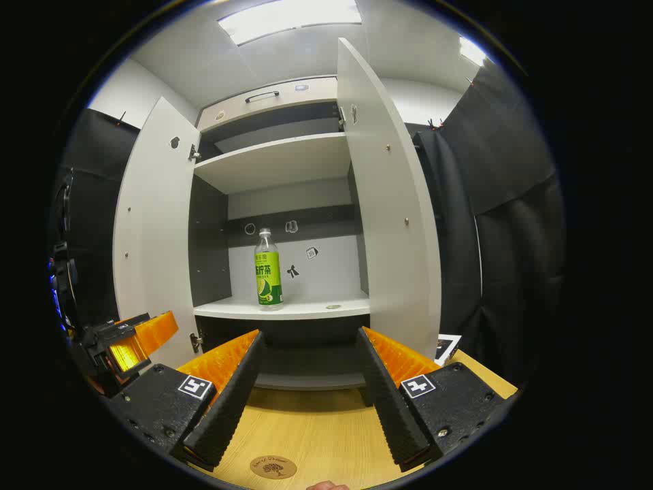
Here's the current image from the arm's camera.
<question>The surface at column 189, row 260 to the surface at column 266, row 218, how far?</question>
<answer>Approx. 36.1 centimetres</answer>
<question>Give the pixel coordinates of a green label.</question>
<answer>column 269, row 269</answer>
